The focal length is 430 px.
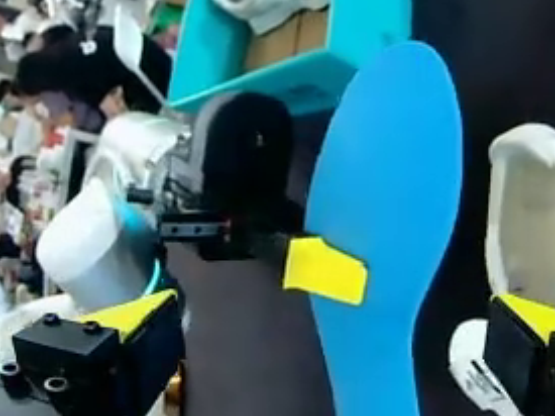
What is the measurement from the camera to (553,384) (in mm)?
67

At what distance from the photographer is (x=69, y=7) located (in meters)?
4.034

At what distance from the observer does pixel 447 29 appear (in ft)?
1.409

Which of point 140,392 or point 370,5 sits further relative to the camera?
point 370,5

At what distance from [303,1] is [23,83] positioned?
1.693 meters

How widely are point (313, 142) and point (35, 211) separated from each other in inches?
100.78

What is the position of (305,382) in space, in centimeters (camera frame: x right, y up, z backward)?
(3.3, -24.6, -56.1)

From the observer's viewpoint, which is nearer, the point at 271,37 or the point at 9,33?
the point at 271,37

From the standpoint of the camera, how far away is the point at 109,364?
0.081m

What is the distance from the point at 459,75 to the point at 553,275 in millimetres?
243

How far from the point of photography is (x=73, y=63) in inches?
66.72

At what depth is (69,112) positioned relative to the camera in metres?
2.582

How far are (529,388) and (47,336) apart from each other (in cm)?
10.4

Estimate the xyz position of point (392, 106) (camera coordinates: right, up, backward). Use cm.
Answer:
(5.6, 4.9, -19.6)

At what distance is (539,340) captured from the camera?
0.075 m

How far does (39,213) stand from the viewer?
8.144 ft

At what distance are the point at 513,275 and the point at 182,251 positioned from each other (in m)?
0.676

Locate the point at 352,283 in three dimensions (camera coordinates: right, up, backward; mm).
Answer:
(35, -37, -202)

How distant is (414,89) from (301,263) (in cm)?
10.1

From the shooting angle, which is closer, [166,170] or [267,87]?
[166,170]

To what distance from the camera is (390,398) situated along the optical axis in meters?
0.206

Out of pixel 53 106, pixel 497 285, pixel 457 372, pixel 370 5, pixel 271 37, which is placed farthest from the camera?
pixel 53 106

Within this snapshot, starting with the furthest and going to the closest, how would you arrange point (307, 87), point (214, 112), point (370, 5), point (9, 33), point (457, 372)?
point (9, 33), point (307, 87), point (370, 5), point (214, 112), point (457, 372)
